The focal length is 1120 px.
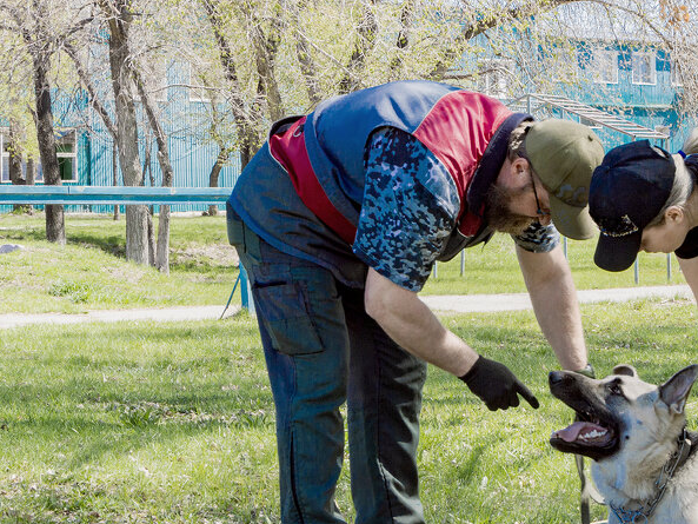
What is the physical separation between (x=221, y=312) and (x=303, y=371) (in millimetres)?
10627

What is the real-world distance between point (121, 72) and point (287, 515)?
16.0m

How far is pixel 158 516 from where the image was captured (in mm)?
5419

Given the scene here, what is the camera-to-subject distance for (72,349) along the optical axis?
10.8 m

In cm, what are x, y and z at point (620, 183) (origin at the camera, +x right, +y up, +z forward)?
(78, 23, 318)

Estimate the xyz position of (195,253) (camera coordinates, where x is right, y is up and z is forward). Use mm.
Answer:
(-3174, 177, 23786)

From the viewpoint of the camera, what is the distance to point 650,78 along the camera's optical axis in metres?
20.8

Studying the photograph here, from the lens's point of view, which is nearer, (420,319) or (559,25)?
(420,319)

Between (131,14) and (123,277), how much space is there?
4.22 m

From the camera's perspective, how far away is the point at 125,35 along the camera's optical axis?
18748 millimetres

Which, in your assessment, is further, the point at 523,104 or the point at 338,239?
the point at 523,104

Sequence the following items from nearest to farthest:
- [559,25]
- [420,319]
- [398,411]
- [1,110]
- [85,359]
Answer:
[420,319], [398,411], [85,359], [559,25], [1,110]

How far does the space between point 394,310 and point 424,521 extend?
1485 millimetres

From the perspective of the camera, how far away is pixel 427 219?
3459 millimetres

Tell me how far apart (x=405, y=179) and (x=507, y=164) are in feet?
1.17

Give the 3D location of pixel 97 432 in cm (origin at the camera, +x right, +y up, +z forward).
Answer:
(-155, -106, 714)

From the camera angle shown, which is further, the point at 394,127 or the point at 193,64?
the point at 193,64

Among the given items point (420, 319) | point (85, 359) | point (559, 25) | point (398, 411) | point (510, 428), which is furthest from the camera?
point (559, 25)

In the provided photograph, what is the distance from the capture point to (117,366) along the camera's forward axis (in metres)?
9.82

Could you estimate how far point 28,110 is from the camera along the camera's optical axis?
27168 millimetres

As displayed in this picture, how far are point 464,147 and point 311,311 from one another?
78 cm

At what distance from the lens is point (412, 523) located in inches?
175

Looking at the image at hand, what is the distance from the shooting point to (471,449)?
6460 mm
